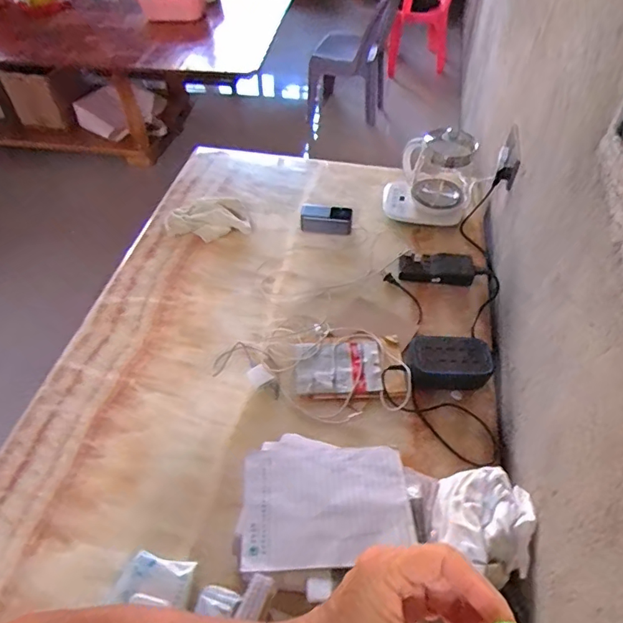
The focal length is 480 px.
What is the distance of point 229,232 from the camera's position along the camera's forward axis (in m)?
1.212

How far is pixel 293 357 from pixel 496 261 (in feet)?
1.816

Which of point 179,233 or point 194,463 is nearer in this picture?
point 194,463

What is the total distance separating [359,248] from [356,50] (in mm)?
1385

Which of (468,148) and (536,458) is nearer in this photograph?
(536,458)

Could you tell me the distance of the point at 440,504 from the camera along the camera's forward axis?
0.749 m

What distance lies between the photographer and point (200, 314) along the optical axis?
107.4 cm

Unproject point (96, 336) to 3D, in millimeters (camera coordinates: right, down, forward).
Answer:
(-451, 52, 1015)

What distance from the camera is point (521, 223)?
101.0 cm

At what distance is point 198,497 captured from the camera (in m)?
0.815

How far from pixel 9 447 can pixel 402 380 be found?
723 mm

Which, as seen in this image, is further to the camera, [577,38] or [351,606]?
[577,38]

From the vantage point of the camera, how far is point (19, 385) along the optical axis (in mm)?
1538

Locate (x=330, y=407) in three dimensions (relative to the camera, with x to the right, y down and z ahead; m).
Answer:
(0.036, 0.179, 0.908)

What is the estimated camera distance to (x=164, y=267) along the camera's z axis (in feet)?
3.775

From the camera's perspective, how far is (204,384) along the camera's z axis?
94.0cm

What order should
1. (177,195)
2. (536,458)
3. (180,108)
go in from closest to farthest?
(536,458), (177,195), (180,108)

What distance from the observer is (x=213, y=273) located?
45.19 inches

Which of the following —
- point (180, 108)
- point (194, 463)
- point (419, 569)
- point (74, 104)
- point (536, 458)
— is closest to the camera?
point (419, 569)

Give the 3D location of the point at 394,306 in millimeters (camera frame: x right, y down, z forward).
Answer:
(182, -12, 1063)

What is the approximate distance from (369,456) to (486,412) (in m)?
0.256

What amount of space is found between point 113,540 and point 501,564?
592 millimetres

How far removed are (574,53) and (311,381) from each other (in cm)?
76.3
